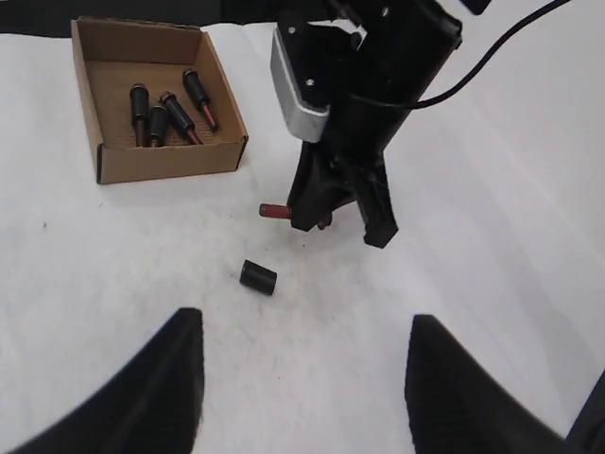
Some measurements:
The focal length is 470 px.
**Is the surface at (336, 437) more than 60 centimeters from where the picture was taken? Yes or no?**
no

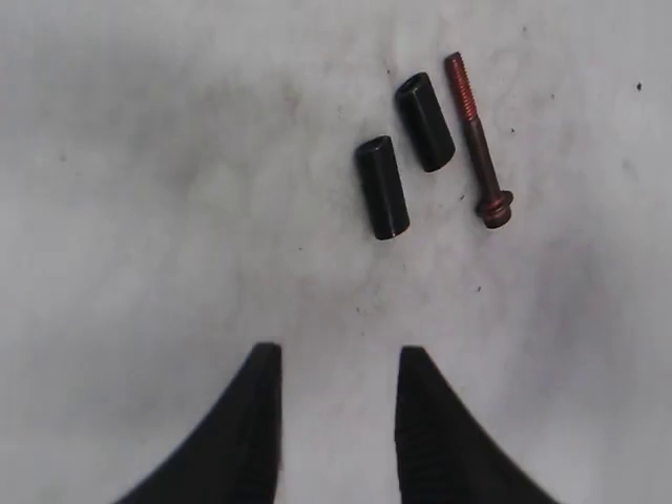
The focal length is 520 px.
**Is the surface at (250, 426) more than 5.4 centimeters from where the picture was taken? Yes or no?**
yes

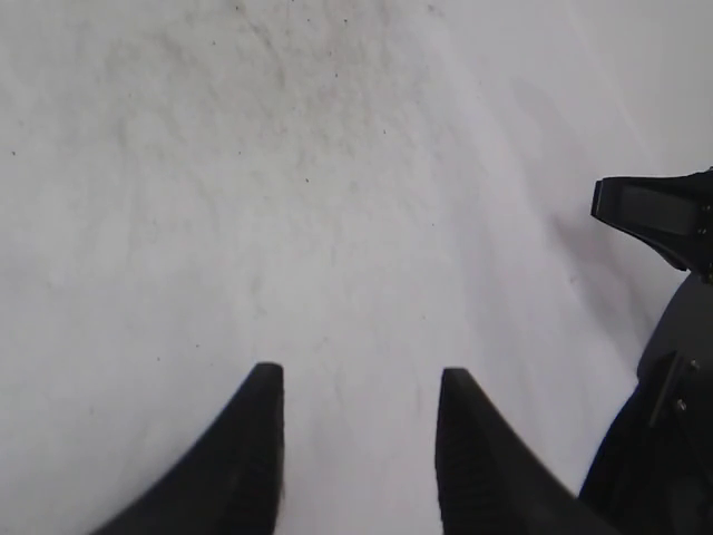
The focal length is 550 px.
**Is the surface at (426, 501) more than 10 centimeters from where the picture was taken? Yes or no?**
yes

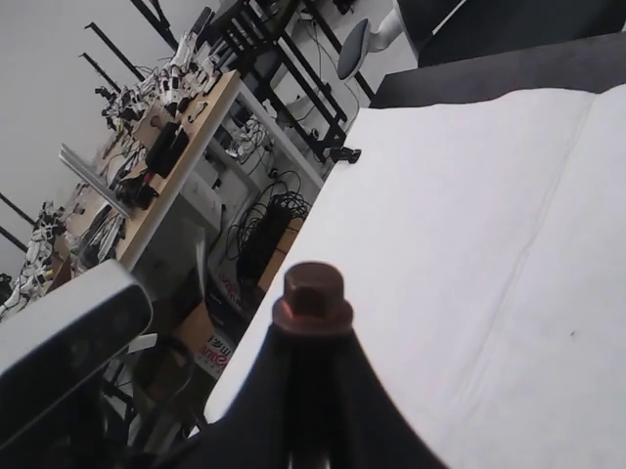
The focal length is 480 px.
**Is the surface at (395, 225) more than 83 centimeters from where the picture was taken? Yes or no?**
no

